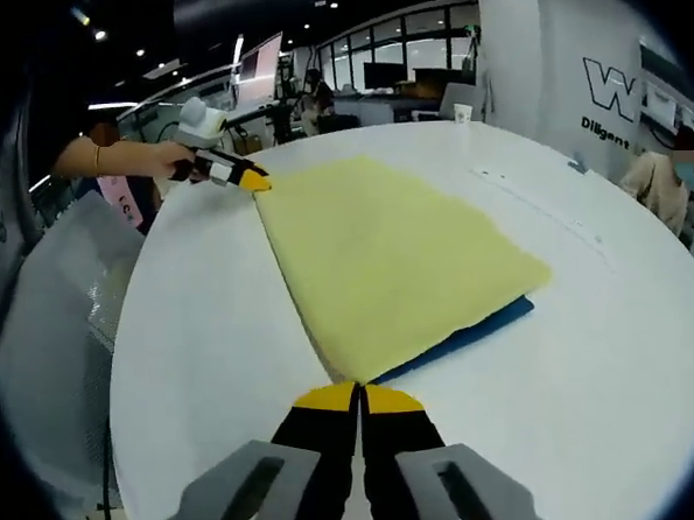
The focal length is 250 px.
(1) Is the surface at (426, 250) more in the foreground than the blue template near (467, 334)?
Solution: no
(2) Length of the straight line joining the surface at (229, 405) and the blue template near (467, 334)? In inches, please.
Solution: about 7 inches
(3) Can you estimate how far the surface at (461, 343) is from the surface at (301, 173)? In inches, please.
Solution: about 14 inches
(4) Between the surface at (426, 250) and the surface at (471, 409), what's the distance? In inches, please.
Solution: about 6 inches
(5) From the camera, how far is the surface at (471, 409)? In inches, please.
Solution: about 4 inches
